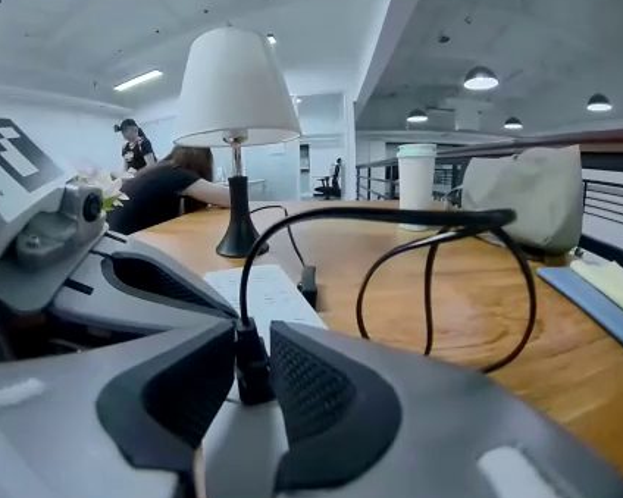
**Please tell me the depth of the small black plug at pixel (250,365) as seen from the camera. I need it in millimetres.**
I'd say 107 mm.

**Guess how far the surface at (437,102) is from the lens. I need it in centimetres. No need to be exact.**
Looks like 474 cm.

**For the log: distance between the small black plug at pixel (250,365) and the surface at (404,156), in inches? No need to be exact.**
~20 in

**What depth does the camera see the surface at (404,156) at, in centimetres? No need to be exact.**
About 47 cm.

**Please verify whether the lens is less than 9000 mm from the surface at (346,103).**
Yes.

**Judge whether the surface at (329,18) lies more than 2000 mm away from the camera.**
Yes.

